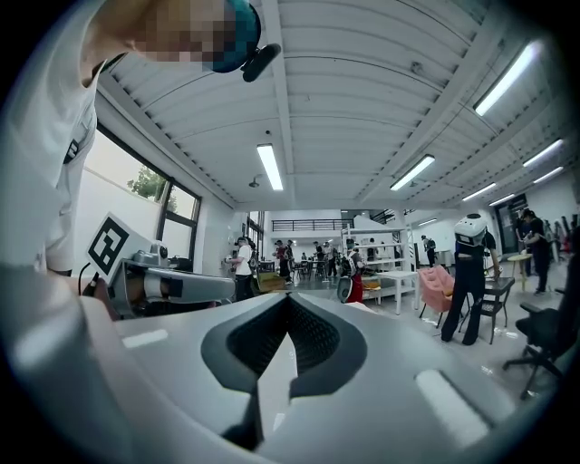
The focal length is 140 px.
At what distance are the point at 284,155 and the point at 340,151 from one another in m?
0.963

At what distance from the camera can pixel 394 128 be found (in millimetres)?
1444

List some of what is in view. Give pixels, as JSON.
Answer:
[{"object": "hall", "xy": [471, 273]}]

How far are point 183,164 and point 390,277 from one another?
4.486 metres

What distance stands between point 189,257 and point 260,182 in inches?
92.92

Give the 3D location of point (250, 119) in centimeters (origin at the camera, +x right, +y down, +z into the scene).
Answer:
(-51.5, -141.7, 147.1)

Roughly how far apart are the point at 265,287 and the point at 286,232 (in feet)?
7.408

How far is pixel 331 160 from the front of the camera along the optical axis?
7.636ft

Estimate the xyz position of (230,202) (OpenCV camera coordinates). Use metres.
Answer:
(-1.767, -0.768, 3.853)

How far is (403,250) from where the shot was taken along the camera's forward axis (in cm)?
331.4

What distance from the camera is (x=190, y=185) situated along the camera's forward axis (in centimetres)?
244.9

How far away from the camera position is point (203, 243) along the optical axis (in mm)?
2755

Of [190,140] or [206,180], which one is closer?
[190,140]

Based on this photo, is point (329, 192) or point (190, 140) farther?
point (329, 192)

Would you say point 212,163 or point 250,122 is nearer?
point 250,122

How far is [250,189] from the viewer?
3.440 m

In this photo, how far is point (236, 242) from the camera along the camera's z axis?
3.478 meters

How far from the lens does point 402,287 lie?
3.117 m
